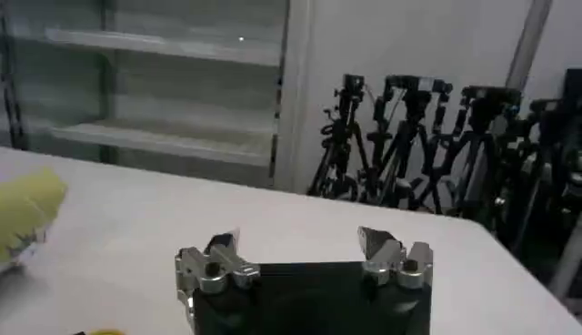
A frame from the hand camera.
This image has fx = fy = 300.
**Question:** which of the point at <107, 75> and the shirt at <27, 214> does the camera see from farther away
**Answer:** The more distant is the point at <107, 75>.

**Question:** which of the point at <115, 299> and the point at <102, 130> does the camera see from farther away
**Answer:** The more distant is the point at <102, 130>.

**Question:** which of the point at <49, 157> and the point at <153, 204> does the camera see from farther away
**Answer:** The more distant is the point at <49, 157>.

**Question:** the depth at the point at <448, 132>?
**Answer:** 144.6 cm from the camera.

